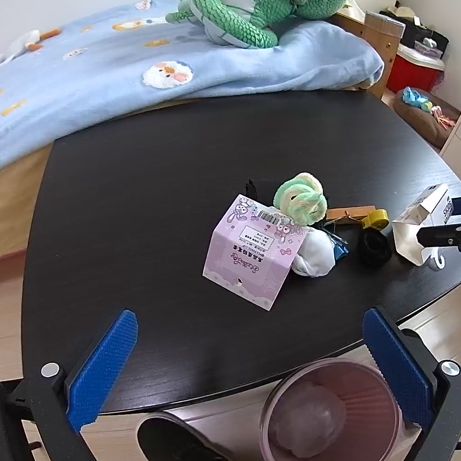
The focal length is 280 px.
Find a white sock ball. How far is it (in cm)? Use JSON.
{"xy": [312, 256], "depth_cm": 21.6}
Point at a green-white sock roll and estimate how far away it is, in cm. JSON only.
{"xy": [301, 198], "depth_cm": 20.1}
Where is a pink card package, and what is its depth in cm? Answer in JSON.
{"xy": [252, 254], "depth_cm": 20.1}
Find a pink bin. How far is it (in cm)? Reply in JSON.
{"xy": [330, 423], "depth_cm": 43.2}
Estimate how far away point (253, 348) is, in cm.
19.6
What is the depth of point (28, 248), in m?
0.23
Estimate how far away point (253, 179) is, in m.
0.30
